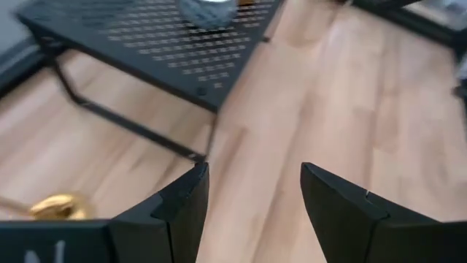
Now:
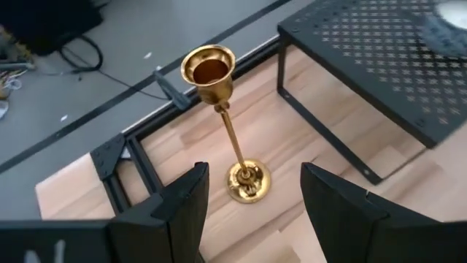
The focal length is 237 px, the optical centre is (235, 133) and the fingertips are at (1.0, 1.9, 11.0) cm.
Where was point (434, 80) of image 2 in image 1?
[203, 51]
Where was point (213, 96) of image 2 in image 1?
out of view
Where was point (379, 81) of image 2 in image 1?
[155, 60]
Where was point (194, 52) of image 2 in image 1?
out of view
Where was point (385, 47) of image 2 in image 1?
[154, 26]
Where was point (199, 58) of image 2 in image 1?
out of view
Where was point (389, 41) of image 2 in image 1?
[156, 21]
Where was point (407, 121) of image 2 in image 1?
[186, 93]
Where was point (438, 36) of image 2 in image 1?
[192, 10]
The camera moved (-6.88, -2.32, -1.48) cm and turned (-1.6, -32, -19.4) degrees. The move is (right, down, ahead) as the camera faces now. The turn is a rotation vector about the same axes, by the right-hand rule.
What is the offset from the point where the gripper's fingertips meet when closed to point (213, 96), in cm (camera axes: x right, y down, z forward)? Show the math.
Same point in image 1: out of view, so can't triangulate
Depth ≈ 14.7 cm
Right of the camera = (x − centre x) × depth ÷ focal length = (213 − 235) × 14.7 ÷ 237 = -1.4 cm
Down from the camera = (y − centre y) × depth ÷ focal length = (96 − 133) × 14.7 ÷ 237 = -2.3 cm
From the fingertips = (right, down, depth) − fingertips = (-1.4, -2.3, 14.7) − (1.0, 1.9, 11.0) = (-2.4, -4.2, 3.7) cm
Would closing now pinch that exact spot? no
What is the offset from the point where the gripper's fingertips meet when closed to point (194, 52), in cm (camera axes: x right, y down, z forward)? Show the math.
Same point in image 1: out of view, so can't triangulate
Depth ≈ 14.6 cm
Right of the camera = (x − centre x) × depth ÷ focal length = (194 − 235) × 14.6 ÷ 237 = -2.5 cm
Down from the camera = (y − centre y) × depth ÷ focal length = (52 − 133) × 14.6 ÷ 237 = -5.0 cm
From the fingertips = (right, down, depth) − fingertips = (-2.5, -5.0, 14.6) − (1.0, 1.9, 11.0) = (-3.5, -6.9, 3.6) cm
Would closing now pinch that exact spot? no
